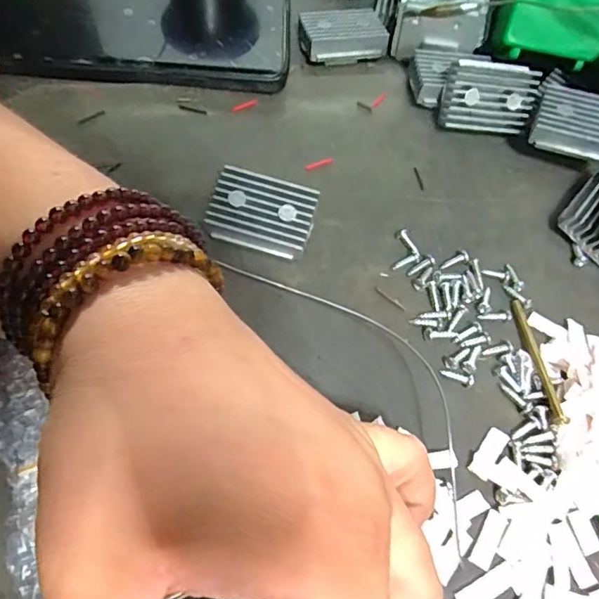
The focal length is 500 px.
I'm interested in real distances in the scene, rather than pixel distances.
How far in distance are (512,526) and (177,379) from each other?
146 millimetres

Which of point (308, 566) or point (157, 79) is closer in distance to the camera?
point (308, 566)

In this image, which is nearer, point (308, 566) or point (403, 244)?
point (308, 566)

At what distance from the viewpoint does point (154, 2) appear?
0.277m

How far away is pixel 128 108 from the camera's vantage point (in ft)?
0.831

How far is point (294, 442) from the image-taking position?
0.347 ft

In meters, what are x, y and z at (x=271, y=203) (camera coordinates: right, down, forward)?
(-0.012, -0.042, 0.219)

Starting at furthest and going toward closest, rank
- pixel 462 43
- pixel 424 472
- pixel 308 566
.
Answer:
pixel 462 43, pixel 424 472, pixel 308 566

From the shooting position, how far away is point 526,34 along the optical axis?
0.261 m

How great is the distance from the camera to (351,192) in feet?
0.817

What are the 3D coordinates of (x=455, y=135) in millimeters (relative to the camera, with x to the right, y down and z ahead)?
(84, -89, 272)

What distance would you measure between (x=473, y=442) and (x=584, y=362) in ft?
0.209

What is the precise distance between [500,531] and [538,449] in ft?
0.117

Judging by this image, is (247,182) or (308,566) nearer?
(308,566)

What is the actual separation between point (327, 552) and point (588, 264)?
0.213 metres

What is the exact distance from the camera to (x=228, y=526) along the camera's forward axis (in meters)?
0.096

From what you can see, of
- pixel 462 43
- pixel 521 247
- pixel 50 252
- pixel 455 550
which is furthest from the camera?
pixel 462 43

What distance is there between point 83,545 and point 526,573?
15.7 centimetres

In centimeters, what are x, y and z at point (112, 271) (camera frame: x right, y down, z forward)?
(-4.4, -0.7, 11.8)

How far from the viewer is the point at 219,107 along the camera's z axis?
263mm

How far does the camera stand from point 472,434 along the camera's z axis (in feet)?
0.659

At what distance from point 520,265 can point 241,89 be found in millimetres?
168

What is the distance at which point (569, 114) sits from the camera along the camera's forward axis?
0.251 m
